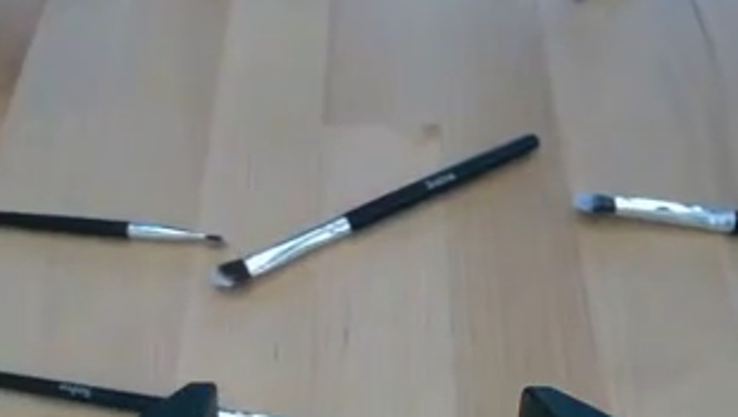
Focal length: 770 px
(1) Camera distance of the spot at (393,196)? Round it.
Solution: ~29 cm
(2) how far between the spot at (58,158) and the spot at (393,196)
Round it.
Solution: ~14 cm
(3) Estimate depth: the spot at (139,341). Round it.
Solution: ~26 cm
